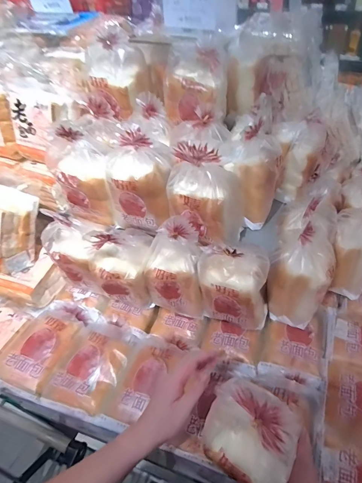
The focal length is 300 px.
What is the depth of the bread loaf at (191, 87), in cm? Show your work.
Edges: (195, 42), (195, 119)
Actual span ≈ 17.4 cm
Span in the image = 119 − 42 = 77 px
Distance from the camera = focal length × actual span / span in the image = 300 × 17.4 / 77 = 67.8 cm
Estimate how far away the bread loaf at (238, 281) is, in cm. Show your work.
Edges: (243, 244), (243, 328)
Actual span ≈ 17.9 cm
Span in the image = 328 − 244 = 84 px
Distance from the camera = focal length × actual span / span in the image = 300 × 17.9 / 84 = 63.9 cm
